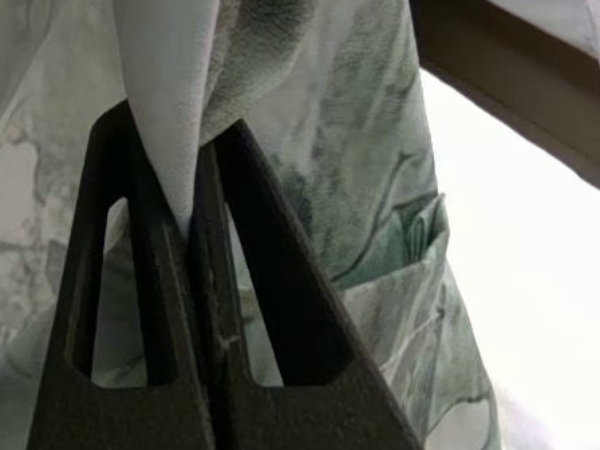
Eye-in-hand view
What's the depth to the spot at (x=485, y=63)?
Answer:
Somewhere near 157.5 centimeters.
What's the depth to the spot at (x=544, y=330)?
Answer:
Somewhere near 54.2 centimeters.
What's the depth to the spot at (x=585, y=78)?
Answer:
Somewhere near 137.9 centimeters.
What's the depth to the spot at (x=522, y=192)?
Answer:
Somewhere near 65.4 centimeters.
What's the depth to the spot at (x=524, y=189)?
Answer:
Somewhere near 65.7 centimeters.
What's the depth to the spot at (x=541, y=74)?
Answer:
Somewhere near 146.5 centimeters.
